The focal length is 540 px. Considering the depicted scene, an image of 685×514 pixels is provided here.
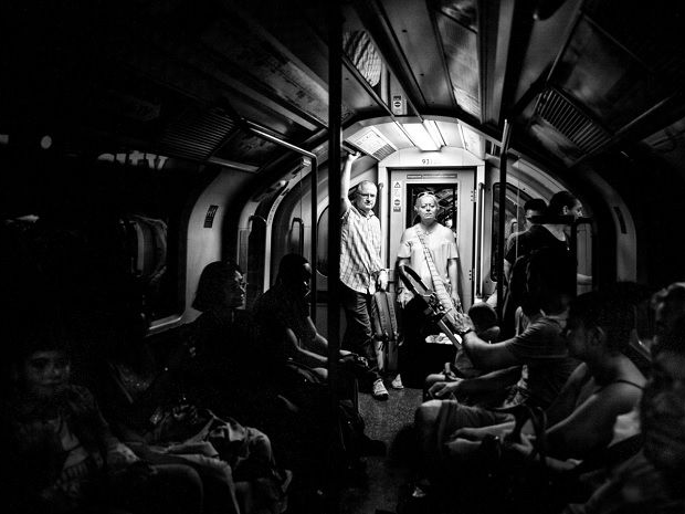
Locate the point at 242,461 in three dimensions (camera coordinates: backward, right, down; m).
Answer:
(-2.55, -0.47, 0.95)

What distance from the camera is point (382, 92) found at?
4198 millimetres

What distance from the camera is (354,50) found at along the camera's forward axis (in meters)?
3.21

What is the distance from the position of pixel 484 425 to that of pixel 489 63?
76.4 inches

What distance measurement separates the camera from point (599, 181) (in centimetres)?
400

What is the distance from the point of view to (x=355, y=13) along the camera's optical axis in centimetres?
271

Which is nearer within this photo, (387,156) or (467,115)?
(467,115)

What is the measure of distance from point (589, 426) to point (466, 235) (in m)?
4.77

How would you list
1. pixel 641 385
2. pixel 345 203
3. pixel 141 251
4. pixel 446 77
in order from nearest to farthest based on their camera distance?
pixel 641 385
pixel 141 251
pixel 446 77
pixel 345 203

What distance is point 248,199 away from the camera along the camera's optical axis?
4.46m

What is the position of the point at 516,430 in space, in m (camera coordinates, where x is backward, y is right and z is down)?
(-2.19, 0.70, 0.70)

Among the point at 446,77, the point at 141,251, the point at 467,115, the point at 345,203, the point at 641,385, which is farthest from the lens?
the point at 345,203

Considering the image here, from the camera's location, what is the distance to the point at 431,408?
2.63m

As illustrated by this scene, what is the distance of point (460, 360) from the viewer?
326 cm

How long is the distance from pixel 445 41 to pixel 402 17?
1.28 feet

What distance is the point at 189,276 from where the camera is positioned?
9.70 feet

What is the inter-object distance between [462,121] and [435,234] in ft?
5.99

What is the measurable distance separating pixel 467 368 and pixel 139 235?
6.41ft

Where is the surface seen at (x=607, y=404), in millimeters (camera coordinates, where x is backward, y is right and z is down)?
(-1818, 891, 495)

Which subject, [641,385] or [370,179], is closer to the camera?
[641,385]

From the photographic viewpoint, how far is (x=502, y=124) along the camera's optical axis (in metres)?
4.53

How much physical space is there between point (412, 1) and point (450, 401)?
1.93m

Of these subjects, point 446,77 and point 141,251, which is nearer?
point 141,251
